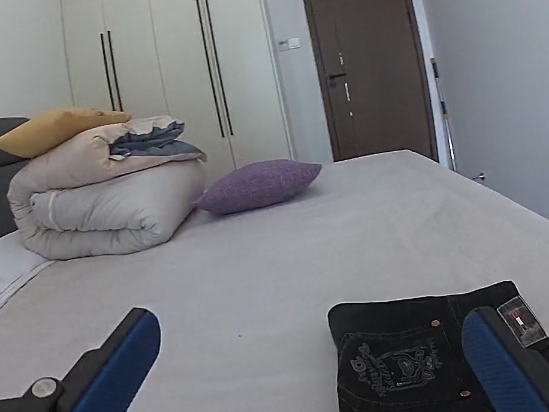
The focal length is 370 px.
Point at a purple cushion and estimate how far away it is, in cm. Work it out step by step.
Position in the image: (261, 185)
Opposite edges: (200, 196), (319, 173)
Size in pixels = √((319 - 200)² + (196 - 173)²) = 121 px
Actual size ≈ 42.7 cm
Distance from the camera = focal length · actual size / size in pixels = 370 · 42.7 / 121 = 130.6 cm
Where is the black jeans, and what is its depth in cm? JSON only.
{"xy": [407, 388], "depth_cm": 32.4}
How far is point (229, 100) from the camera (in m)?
2.608
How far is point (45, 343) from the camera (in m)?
0.601
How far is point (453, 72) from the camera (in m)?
2.686
